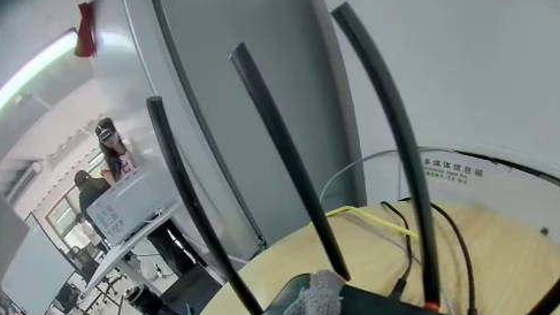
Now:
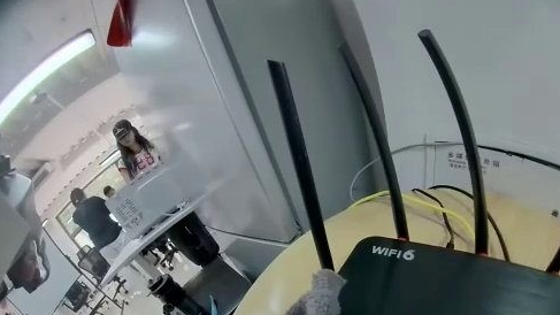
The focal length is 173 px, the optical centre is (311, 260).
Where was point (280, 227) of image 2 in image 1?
[237, 243]
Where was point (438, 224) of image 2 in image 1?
[400, 248]
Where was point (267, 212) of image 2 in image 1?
[223, 230]
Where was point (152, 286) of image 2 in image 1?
[129, 297]
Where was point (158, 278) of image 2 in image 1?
[135, 289]
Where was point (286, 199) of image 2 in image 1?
[245, 215]
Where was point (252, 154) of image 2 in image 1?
[200, 173]
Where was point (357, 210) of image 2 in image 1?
hidden
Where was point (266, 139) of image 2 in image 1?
[218, 154]
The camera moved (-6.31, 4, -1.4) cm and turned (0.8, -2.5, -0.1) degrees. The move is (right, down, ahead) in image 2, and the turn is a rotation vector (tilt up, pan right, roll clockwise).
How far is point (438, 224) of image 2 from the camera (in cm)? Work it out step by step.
Same point in image 1: (400, 248)
Lens distortion: too large to triangulate
Estimated depth ≈ 22.0 cm
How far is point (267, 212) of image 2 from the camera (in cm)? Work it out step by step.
Same point in image 1: (223, 230)
Lens distortion: too large to triangulate
Estimated depth ≈ 31.4 cm
